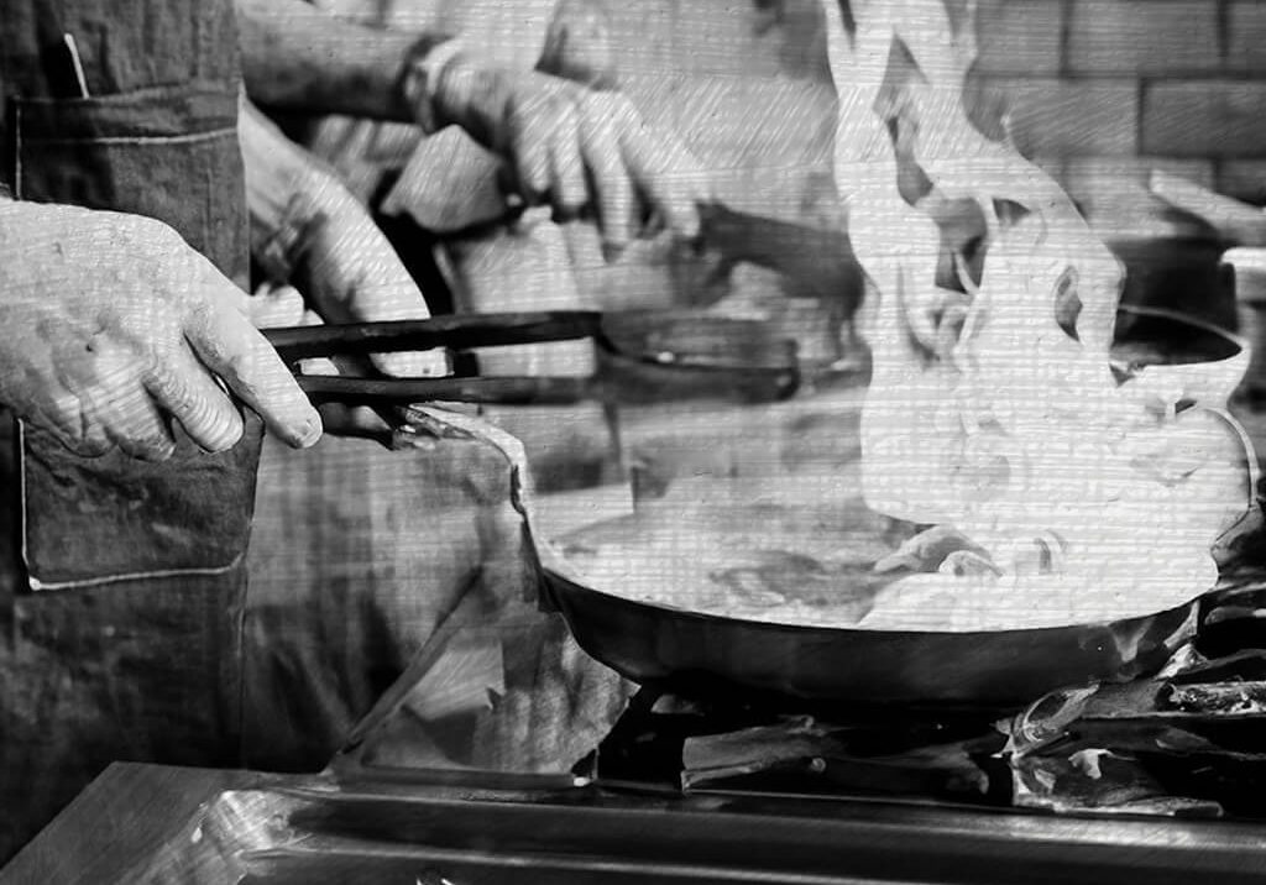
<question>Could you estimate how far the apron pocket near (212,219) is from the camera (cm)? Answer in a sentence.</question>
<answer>The apron pocket near (212,219) lies at roughly 80.0 cm from the camera.</answer>
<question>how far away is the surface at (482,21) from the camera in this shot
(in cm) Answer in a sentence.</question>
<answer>In this image, the depth of the surface at (482,21) is roughly 77.8 cm.</answer>
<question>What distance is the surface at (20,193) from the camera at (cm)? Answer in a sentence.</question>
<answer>The surface at (20,193) lies at roughly 79.6 cm from the camera.</answer>
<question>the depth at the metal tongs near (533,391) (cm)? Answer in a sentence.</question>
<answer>The camera is separated from the metal tongs near (533,391) by 79.7 cm.</answer>
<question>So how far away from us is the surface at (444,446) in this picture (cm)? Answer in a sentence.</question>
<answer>The depth of the surface at (444,446) is 80.1 cm.</answer>
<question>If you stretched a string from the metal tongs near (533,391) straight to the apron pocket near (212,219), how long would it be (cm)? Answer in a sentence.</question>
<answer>Measured in 3D, the distance from the metal tongs near (533,391) to the apron pocket near (212,219) is 15.0 cm.</answer>
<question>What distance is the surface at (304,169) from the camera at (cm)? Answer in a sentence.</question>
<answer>The camera is separated from the surface at (304,169) by 79.8 cm.</answer>
